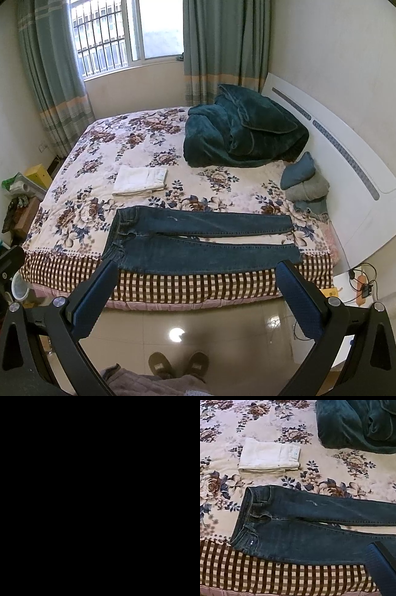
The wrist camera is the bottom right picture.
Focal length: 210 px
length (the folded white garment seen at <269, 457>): 286 mm
